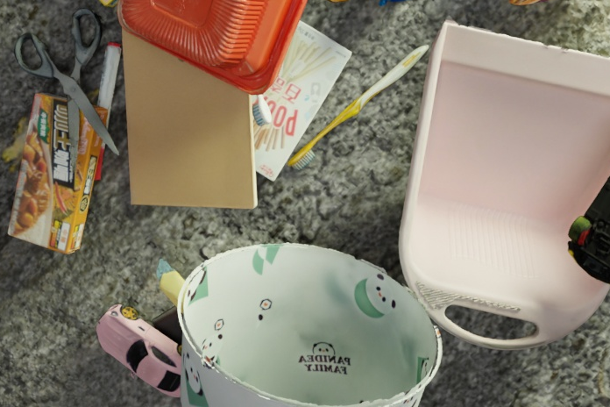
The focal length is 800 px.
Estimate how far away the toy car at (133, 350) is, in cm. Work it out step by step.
Opposite edges: (171, 308), (171, 397)
Actual span across the view ~ 9.2 cm
Apparent span = 397 - 308 = 89 px
Distance from the camera = focal length * actual span / apparent span = 800 * 9.2 / 89 = 82.7 cm
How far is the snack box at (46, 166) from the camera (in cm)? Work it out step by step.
Opposite edges: (63, 98), (33, 244)
Actual span across the view ~ 15.4 cm
Apparent span = sqrt((63 - 33)**2 + (244 - 98)**2) = 149 px
Distance from the camera = focal length * actual span / apparent span = 800 * 15.4 / 149 = 82.7 cm
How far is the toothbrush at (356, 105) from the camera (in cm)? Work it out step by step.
Opposite edges: (292, 167), (424, 44)
Actual span across the view ~ 18.7 cm
Apparent span = sqrt((424 - 292)**2 + (167 - 44)**2) = 180 px
Distance from the camera = focal length * actual span / apparent span = 800 * 18.7 / 180 = 83.1 cm
